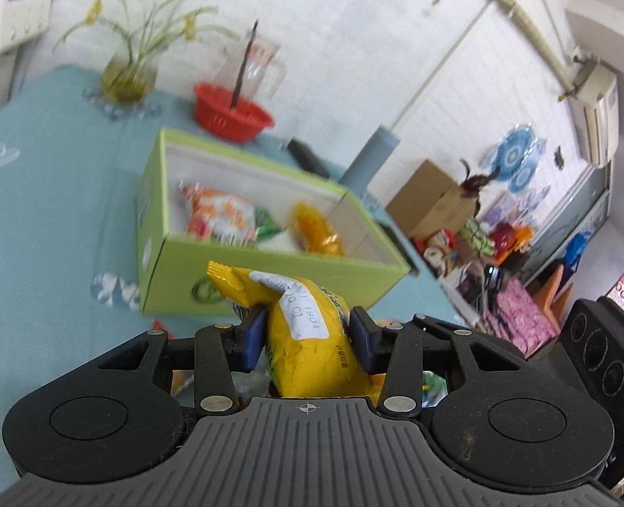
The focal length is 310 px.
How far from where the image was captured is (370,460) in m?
0.047

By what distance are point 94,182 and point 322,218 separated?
29.6 centimetres

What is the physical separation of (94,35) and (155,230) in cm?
57.9

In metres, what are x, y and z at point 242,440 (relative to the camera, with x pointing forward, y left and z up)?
(0.051, 0.013, -0.036)

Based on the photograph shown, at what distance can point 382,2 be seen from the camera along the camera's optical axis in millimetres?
555

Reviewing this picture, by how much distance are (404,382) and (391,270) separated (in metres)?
0.276

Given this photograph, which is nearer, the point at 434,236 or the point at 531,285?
the point at 434,236

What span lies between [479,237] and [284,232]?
101.7 centimetres

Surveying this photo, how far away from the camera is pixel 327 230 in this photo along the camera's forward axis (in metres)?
0.406

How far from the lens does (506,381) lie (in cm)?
6.2

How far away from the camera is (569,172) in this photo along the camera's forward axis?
4.851 feet

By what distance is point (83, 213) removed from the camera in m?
0.247

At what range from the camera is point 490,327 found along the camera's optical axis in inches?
36.07

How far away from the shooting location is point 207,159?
31.5 centimetres

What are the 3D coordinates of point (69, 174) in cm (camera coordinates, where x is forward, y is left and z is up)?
(26.2, 27.3, 8.5)

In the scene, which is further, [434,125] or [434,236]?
[434,236]

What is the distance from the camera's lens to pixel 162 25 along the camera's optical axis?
0.397 metres

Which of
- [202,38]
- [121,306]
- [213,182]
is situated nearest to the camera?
[121,306]

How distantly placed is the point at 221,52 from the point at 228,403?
70.1cm

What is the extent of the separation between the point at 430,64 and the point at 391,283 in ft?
2.351

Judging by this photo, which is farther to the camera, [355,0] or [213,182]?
[355,0]

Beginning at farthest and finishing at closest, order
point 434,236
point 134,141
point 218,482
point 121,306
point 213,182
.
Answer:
1. point 434,236
2. point 134,141
3. point 213,182
4. point 121,306
5. point 218,482

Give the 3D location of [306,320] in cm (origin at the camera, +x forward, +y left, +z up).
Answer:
(11.2, 0.2, -2.5)
